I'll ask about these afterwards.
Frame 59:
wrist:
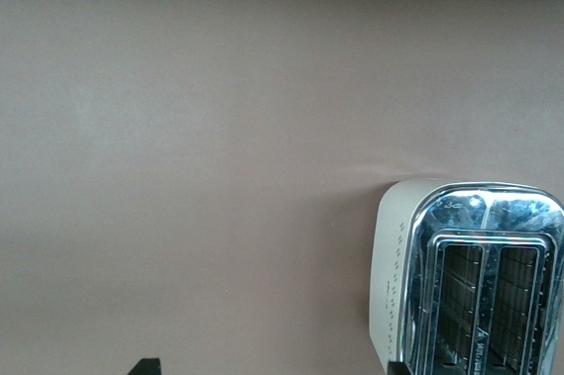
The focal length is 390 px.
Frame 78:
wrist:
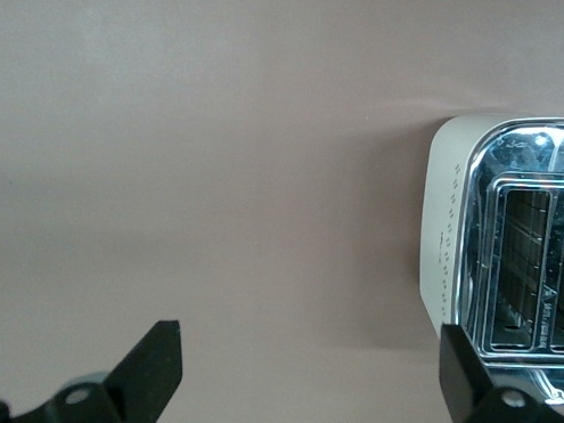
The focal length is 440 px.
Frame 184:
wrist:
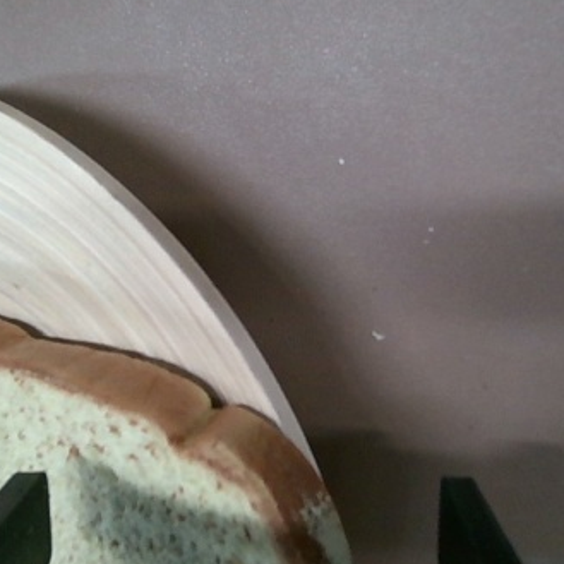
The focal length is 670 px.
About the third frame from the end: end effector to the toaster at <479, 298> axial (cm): 19.2
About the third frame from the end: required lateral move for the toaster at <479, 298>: right
